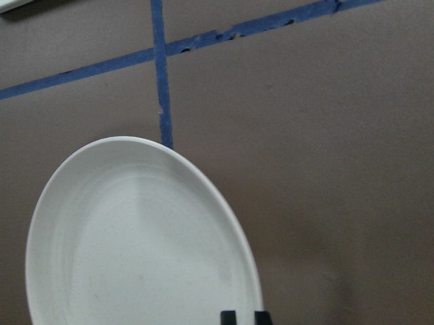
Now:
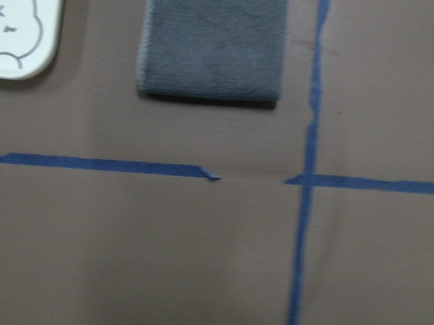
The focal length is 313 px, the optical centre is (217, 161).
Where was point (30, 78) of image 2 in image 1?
out of view
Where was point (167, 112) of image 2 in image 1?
out of view
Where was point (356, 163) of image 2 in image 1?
out of view
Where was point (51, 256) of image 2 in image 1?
out of view
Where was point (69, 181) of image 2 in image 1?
out of view
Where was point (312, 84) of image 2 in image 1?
out of view
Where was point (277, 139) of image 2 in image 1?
out of view
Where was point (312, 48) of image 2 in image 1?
out of view
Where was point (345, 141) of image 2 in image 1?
out of view
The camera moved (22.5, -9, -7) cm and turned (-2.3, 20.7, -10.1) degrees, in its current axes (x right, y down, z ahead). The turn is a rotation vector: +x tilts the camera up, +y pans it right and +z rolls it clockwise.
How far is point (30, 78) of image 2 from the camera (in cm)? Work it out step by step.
Same point in image 1: out of view, so can't triangulate
Depth: about 27.5 cm
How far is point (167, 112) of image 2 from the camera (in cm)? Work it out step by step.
Same point in image 1: out of view, so can't triangulate
Depth: about 27.2 cm
